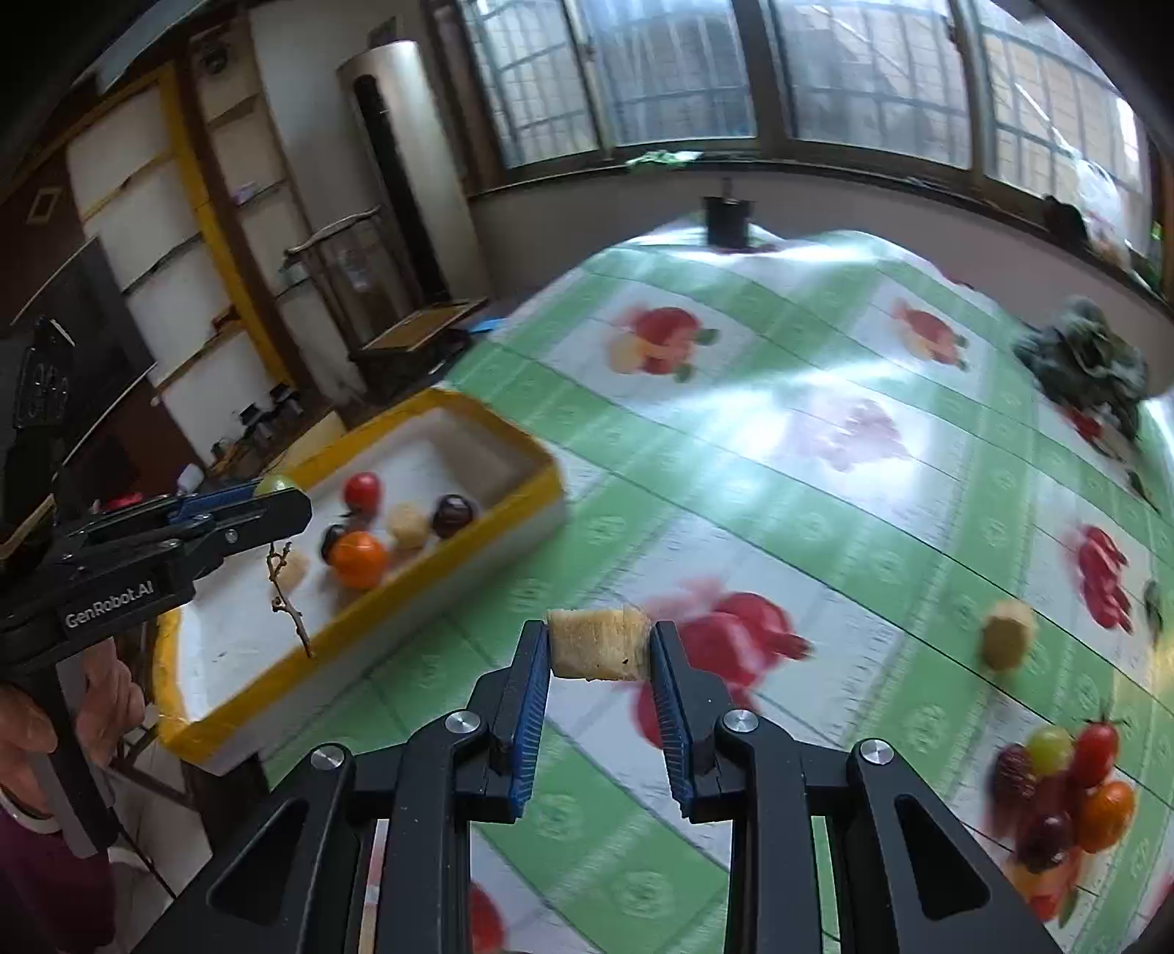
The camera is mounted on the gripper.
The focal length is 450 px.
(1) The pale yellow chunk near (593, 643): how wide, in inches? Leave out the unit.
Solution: 0.7
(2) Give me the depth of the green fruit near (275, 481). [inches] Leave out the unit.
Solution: 6.3
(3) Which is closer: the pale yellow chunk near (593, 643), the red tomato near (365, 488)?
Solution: pale yellow chunk
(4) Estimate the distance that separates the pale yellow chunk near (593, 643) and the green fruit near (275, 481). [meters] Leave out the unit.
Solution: 0.152
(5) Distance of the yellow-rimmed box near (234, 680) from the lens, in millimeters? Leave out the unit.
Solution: 220
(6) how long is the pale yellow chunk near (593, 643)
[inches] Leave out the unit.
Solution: 1.0
